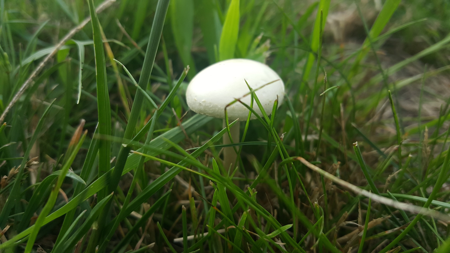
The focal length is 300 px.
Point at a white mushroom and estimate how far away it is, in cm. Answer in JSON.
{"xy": [231, 88], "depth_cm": 11.0}
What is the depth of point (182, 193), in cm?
12.9
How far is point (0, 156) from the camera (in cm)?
10.9
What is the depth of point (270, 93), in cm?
11.2
